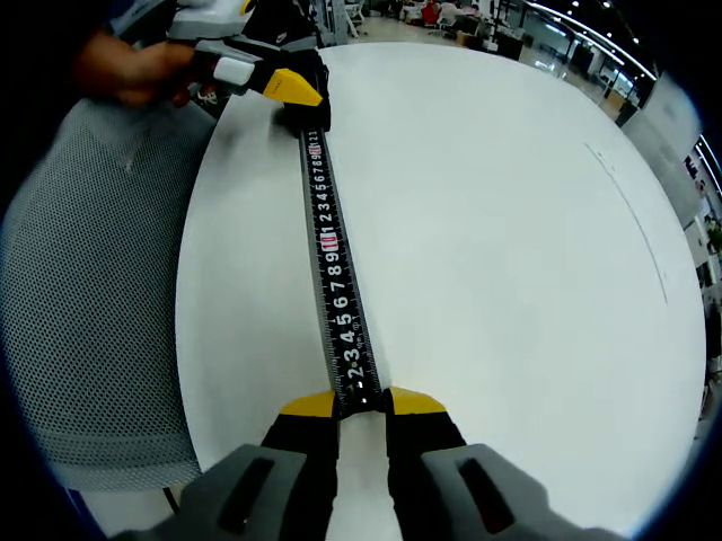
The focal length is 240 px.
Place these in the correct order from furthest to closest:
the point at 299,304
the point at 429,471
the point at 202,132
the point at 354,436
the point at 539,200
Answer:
the point at 202,132 > the point at 539,200 > the point at 299,304 > the point at 354,436 > the point at 429,471

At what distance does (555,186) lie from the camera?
0.18 meters

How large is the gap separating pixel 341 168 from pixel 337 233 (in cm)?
7.4

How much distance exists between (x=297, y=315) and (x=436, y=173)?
0.516 ft

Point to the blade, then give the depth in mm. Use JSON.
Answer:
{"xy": [333, 254], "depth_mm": 144}

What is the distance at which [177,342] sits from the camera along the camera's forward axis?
0.14 meters

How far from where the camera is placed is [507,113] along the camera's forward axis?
23.1cm

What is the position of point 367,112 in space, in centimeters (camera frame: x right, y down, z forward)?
(0.2, -18.8, 22.1)

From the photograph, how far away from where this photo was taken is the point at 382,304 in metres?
0.14

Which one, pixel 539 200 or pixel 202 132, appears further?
pixel 202 132

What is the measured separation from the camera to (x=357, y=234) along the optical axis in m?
0.16

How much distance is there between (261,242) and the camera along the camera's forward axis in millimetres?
164

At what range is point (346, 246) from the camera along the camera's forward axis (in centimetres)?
14.9

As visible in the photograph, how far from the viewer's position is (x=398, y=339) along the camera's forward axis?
0.14 m

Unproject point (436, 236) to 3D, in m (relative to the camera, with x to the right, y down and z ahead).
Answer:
(0.050, -0.030, 0.161)

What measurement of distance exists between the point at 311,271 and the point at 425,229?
0.08 metres

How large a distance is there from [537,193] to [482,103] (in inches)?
6.90

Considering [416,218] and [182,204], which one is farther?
[182,204]
